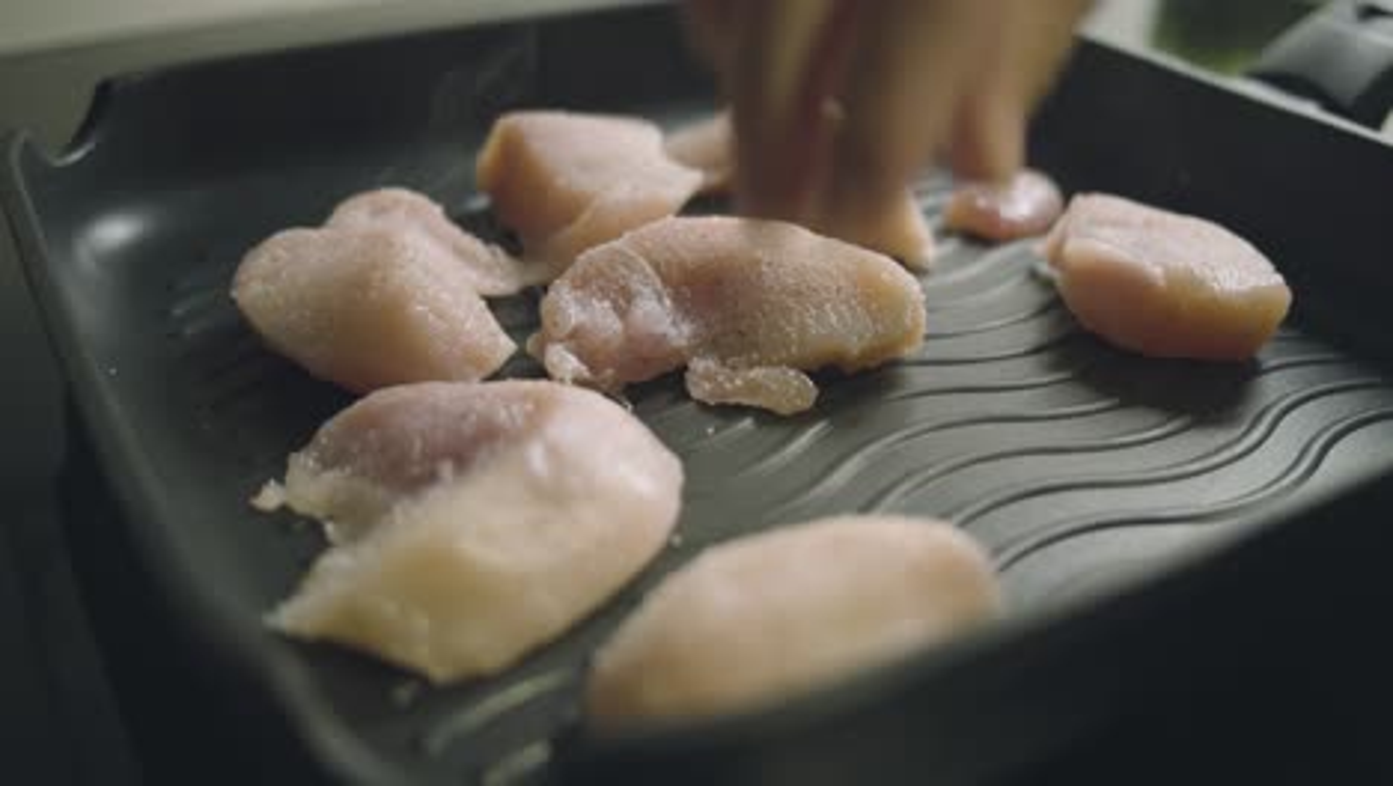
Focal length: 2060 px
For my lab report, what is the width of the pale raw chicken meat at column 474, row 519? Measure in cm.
About 5.6 centimeters, judging by the image.
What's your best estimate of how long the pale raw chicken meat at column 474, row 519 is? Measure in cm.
Estimated 8.5 centimeters.
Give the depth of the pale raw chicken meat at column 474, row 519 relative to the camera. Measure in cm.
39.5 centimeters.
